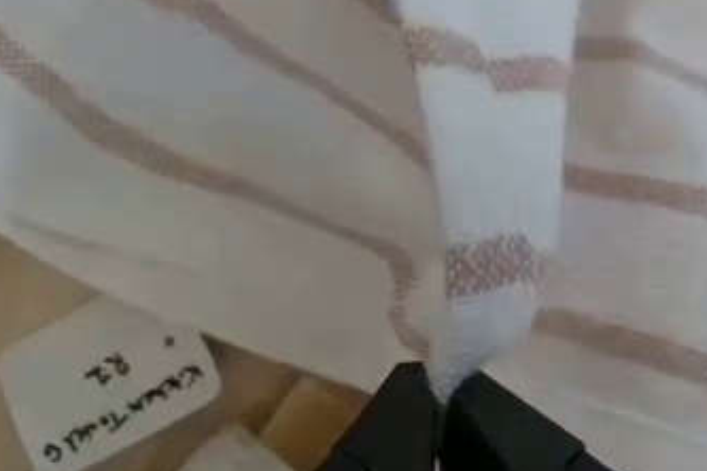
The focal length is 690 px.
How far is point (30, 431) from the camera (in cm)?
17.1
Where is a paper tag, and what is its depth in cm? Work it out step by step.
Pixel: (105, 391)
Edges: (13, 426), (195, 329)
Apparent span = sqrt((195 - 13)^2 + (426 - 329)^2) = 206 px
True span ≈ 5.2 cm
Depth = focal length * true span / apparent span = 690 * 5.2 / 206 = 17.4 cm
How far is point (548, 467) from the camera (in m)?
0.069
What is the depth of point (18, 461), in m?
0.176
